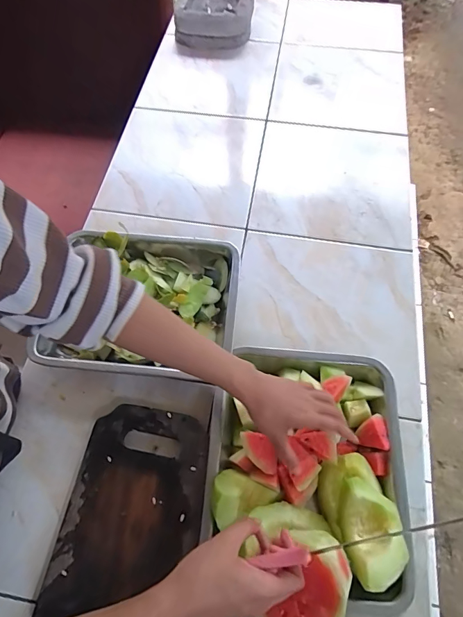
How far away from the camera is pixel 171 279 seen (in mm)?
647

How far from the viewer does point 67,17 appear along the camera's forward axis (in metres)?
1.252

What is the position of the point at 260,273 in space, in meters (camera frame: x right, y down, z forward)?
(0.050, -0.060, 0.666)

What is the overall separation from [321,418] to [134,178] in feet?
1.916

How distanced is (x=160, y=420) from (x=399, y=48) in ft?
3.387

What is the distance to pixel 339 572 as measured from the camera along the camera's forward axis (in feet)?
1.225

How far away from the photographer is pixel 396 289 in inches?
25.83

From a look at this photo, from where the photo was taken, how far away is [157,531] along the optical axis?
47.4 cm

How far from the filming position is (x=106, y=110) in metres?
1.443

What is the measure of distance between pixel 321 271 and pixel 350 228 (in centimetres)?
11.3

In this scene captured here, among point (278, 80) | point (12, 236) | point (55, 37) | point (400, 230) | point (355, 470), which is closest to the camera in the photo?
point (12, 236)

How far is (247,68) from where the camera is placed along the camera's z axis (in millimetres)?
933

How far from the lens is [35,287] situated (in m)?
0.294

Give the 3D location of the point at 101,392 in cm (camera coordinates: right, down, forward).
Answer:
(-19.5, 12.6, 57.1)

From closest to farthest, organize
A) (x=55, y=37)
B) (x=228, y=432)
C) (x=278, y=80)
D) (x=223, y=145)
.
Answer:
1. (x=228, y=432)
2. (x=223, y=145)
3. (x=278, y=80)
4. (x=55, y=37)

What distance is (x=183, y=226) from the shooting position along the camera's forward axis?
73.1 cm

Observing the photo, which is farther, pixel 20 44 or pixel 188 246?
pixel 20 44

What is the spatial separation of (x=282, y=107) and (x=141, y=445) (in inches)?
30.21

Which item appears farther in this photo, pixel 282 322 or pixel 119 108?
pixel 119 108

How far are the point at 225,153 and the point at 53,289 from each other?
59.0 cm

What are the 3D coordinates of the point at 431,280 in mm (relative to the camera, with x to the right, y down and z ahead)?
(889, -126, 1753)

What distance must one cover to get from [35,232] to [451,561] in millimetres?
1457

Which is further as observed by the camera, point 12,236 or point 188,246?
point 188,246
